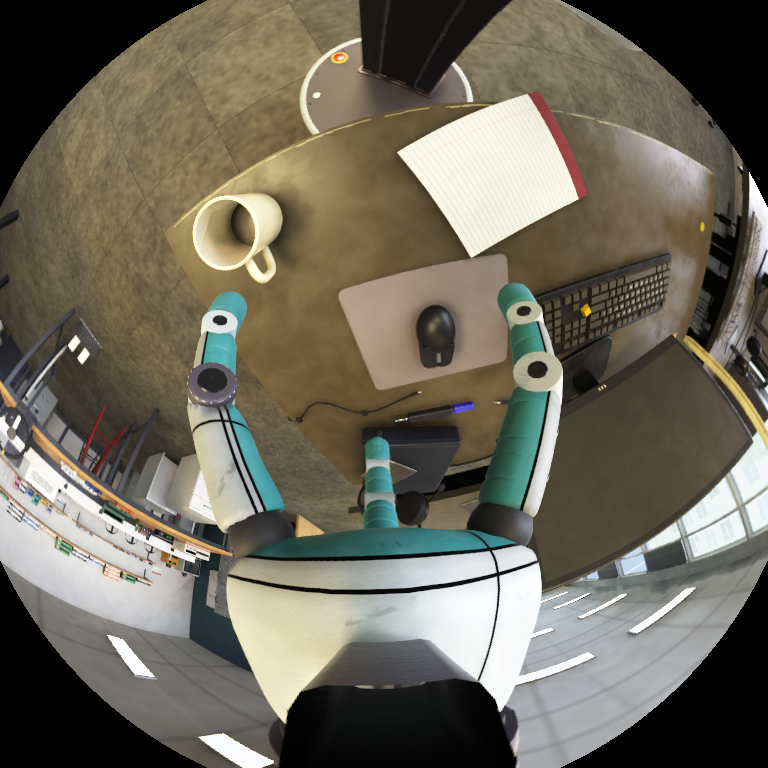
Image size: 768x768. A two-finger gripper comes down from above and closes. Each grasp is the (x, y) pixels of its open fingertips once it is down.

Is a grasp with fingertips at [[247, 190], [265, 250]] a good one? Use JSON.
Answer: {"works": true}

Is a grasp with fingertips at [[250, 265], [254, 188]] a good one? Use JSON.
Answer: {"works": true}

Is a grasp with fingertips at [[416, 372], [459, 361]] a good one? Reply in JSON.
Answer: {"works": false, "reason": "slips"}

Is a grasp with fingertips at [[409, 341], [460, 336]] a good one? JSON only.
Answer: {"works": true}

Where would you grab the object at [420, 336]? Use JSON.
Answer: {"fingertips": [[410, 341], [459, 333]]}

